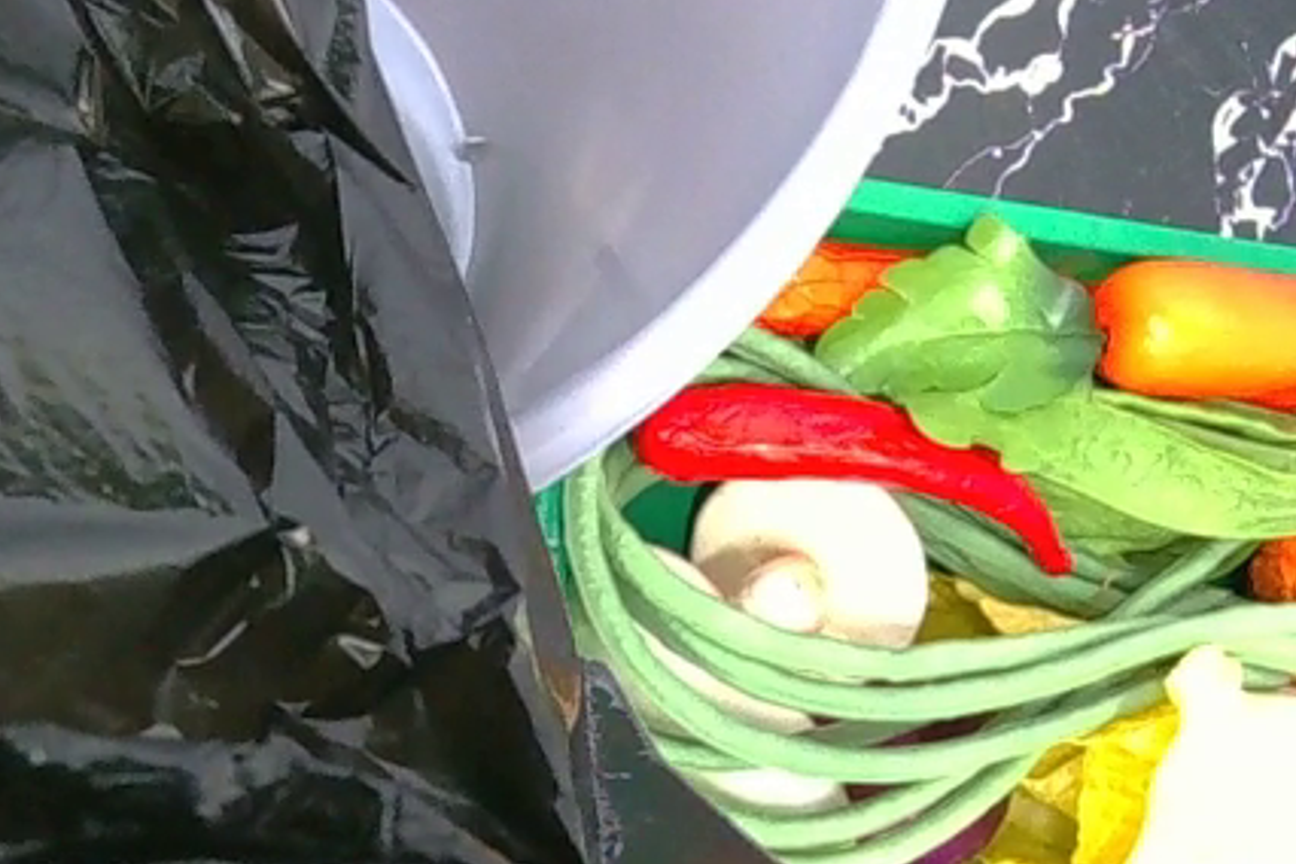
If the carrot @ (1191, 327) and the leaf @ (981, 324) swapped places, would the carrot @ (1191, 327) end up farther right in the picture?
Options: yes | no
no
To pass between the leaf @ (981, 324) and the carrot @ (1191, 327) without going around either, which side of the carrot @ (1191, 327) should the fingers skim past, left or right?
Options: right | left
left
